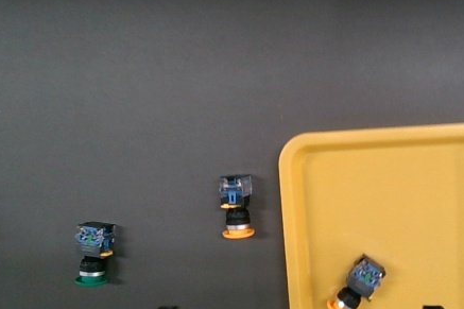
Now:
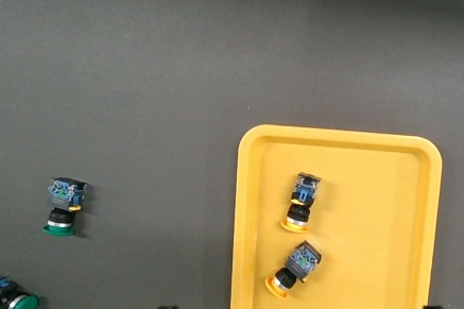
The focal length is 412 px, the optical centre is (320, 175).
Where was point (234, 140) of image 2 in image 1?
[271, 155]
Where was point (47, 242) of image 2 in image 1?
[81, 295]
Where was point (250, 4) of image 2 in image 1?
[269, 4]
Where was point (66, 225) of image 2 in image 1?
[99, 273]
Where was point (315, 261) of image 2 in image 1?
[380, 276]
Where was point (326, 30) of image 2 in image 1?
[357, 20]
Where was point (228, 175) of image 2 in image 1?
[270, 195]
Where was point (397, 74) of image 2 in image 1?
[442, 58]
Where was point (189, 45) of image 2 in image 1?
[208, 58]
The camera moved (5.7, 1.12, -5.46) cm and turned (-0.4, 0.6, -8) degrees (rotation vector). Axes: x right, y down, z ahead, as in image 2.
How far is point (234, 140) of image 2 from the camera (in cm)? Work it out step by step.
In image 1: (271, 155)
Lens distortion: small
Without the rotation = (271, 155) rotated by (0.4, -0.6, 8) degrees = (270, 145)
Disparity in x = 270 − 234 = 36 px
Pixels from centre = 270 − 320 = -50 px
Depth = (focal length × move right − pixels from centre × move ahead) ÷ disparity = (412 × 5.7 − (-50) × (-5.46)) ÷ 36 = (2348.4 − 273) ÷ 36 = 2075.4 ÷ 36 = 57.7 cm
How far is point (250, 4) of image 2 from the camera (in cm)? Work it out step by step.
In image 1: (269, 4)
Lens distortion: small
Without the rotation = (269, 4) rotated by (0.4, -0.6, 8) degrees = (289, -5)
Disparity in x = 289 − 250 = 39 px
Pixels from centre = 289 − 320 = -31 px
Depth = (focal length × move right − pixels from centre × move ahead) ÷ disparity = (412 × 5.7 − (-31) × (-5.46)) ÷ 39 = (2348.4 − 169.26) ÷ 39 = 2179.14 ÷ 39 = 55.9 cm
